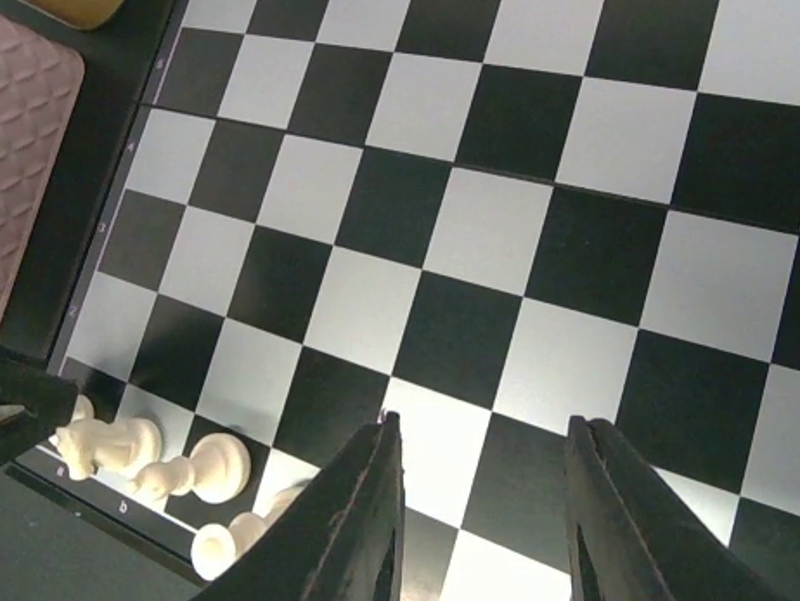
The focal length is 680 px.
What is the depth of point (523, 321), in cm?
18.3
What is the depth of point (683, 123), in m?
0.180
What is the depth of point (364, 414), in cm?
19.4
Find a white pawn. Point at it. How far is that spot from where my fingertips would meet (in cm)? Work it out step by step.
Where the fingertips would meet: at (483, 457), depth ~ 9.6 cm
White pawn: at (215, 471), depth ~ 19.6 cm
Ahead = object depth - fingertip depth = 19.6 - 9.6 = 10.0 cm
Right of the fingertips ~ -7.5 cm
Down from the fingertips ~ 3.9 cm
Distance = sqrt(ahead**2 + right**2 + down**2) = sqrt(10.0**2 + (-7.5)**2 + 3.9**2) = 13.1 cm
